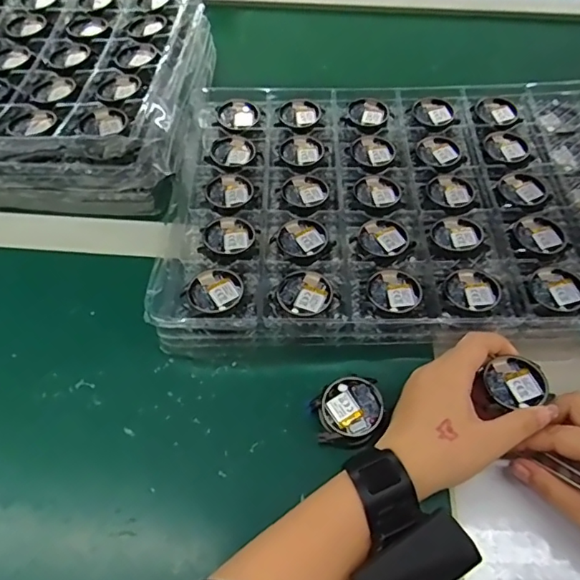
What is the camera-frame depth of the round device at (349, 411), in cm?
39.6
